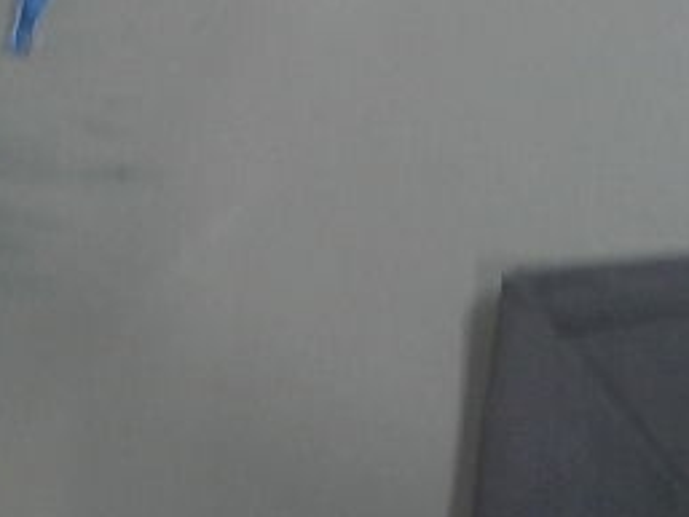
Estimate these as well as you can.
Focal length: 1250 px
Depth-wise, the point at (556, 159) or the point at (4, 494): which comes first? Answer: The point at (4, 494) is nearer the lens.
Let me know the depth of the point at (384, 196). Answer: It's 35.2 centimetres away.
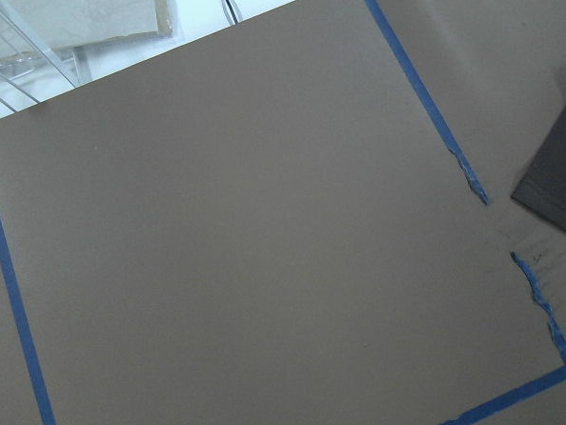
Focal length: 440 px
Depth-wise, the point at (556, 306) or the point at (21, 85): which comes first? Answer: The point at (556, 306) is nearer the lens.
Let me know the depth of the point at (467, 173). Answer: It's 39.1 centimetres away.
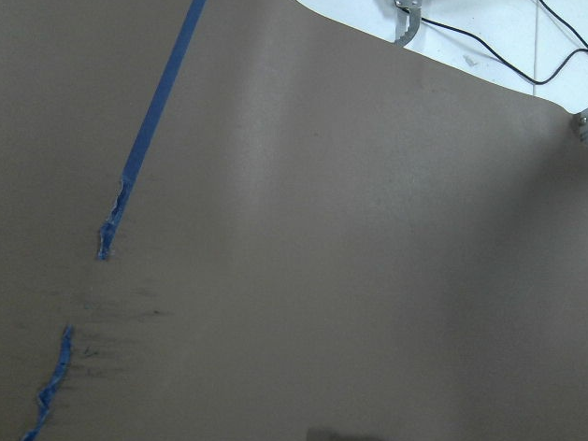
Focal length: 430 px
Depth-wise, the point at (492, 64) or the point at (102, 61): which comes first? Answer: The point at (102, 61) is nearer the lens.
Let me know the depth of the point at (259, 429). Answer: It's 27.6 centimetres away.
